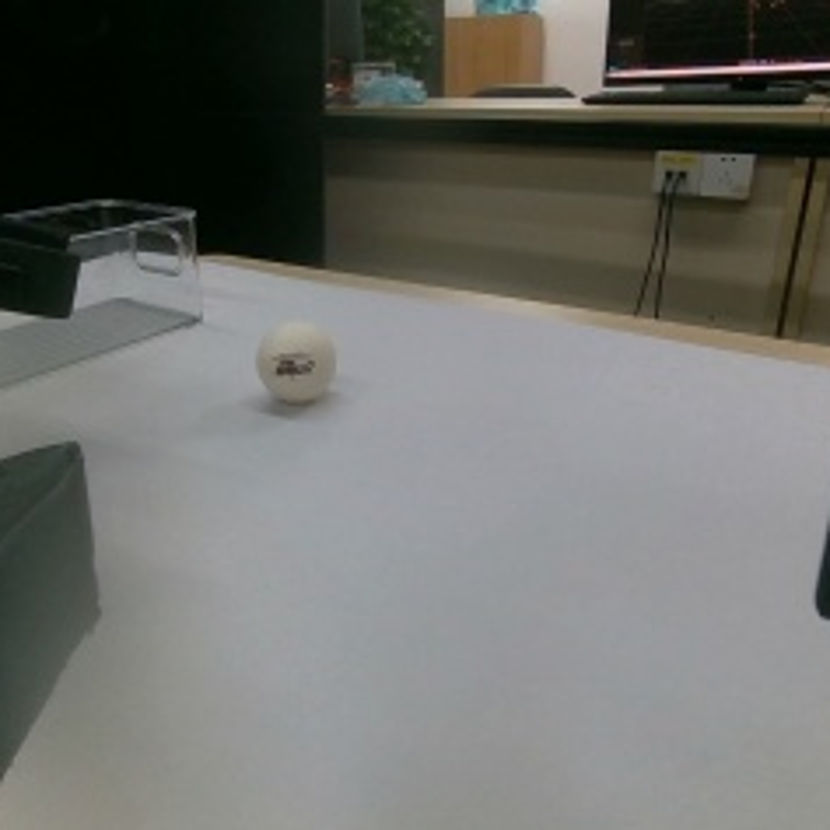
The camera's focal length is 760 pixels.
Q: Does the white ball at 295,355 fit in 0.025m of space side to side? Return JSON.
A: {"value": false}
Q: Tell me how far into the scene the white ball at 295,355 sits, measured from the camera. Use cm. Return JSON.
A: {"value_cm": 36.6}
